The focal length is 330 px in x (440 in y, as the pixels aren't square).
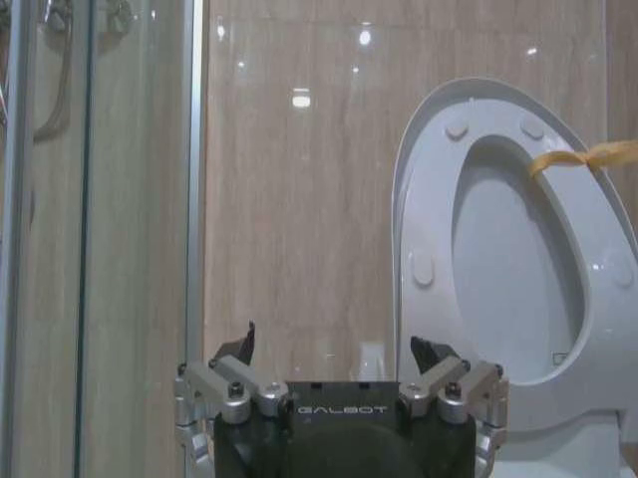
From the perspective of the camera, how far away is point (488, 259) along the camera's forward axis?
0.543m

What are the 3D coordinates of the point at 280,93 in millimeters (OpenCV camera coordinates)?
(-102, -294, 838)

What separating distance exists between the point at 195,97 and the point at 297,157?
10.41 inches

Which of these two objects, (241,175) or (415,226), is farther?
(241,175)

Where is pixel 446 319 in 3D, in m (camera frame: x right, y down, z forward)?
(0.180, 0.080, 0.457)

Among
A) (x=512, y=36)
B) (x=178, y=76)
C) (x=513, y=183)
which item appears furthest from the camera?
(x=512, y=36)

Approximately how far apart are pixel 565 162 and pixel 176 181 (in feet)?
2.437

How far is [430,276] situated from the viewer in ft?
1.537

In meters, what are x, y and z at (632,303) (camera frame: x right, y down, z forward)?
(0.448, 0.064, 0.456)

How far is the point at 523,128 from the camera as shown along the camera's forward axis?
1.792 ft

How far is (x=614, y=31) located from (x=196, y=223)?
115.1cm

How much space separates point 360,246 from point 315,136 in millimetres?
242

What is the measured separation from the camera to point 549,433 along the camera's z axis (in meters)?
0.453

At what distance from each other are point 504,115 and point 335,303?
47.5 cm

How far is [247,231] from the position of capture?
815 millimetres

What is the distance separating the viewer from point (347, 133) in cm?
84.3

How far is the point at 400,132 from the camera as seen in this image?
0.848 metres

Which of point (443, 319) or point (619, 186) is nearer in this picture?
point (443, 319)

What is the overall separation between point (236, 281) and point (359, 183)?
36.2 cm

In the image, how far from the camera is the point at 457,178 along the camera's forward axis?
0.519 m

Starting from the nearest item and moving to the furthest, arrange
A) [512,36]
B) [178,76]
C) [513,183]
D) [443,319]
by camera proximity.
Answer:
[443,319] → [513,183] → [178,76] → [512,36]

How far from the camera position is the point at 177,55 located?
28.94 inches

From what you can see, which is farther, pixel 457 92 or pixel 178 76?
pixel 178 76
